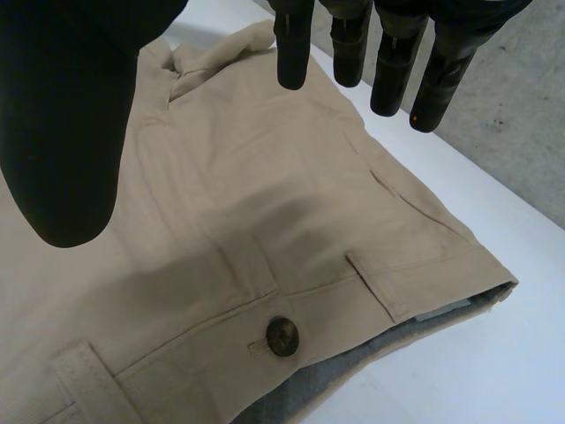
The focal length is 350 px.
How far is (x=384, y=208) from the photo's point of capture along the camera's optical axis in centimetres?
30.5

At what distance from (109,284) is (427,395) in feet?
0.61

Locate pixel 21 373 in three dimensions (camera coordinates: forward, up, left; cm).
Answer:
(11.8, -5.6, 8.8)

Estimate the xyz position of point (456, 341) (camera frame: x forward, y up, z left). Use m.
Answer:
(0.244, -0.094, -0.126)

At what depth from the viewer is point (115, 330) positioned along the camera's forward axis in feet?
0.45

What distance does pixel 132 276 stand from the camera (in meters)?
0.16

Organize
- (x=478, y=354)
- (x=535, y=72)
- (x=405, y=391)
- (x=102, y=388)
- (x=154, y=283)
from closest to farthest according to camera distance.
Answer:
(x=102, y=388), (x=154, y=283), (x=405, y=391), (x=478, y=354), (x=535, y=72)

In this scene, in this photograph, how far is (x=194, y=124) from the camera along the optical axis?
275 mm

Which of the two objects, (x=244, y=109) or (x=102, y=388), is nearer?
(x=102, y=388)

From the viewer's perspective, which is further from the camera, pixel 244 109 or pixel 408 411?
pixel 244 109

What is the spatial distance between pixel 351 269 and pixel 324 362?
0.214 feet

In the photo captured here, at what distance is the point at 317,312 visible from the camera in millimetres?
189

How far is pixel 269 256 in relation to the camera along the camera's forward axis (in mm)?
208

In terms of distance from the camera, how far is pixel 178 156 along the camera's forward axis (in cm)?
24.1

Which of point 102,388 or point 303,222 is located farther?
point 303,222

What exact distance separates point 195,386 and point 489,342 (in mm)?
231

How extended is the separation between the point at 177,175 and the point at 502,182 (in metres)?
0.59

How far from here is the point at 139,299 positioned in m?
0.15

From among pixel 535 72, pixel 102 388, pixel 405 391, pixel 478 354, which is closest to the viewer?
pixel 102 388

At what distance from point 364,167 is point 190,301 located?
0.780 feet

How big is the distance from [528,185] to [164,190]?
615 mm

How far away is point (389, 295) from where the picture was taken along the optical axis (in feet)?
0.71

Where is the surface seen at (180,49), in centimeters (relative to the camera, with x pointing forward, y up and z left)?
(35.8, 16.5, 10.2)
